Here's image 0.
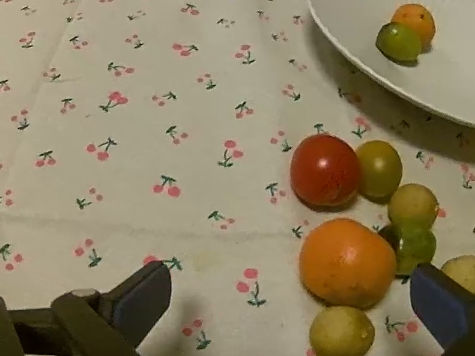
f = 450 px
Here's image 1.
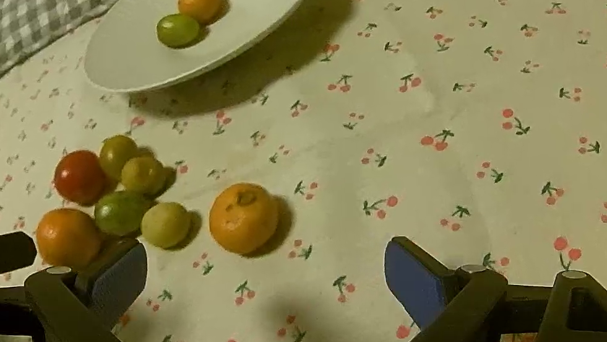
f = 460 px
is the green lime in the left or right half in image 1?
left
